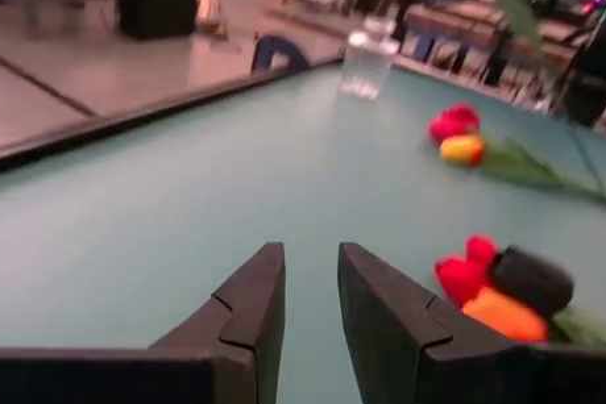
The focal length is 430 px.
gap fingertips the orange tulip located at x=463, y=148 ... 17 in
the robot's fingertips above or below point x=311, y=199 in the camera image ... below
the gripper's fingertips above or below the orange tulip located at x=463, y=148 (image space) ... below
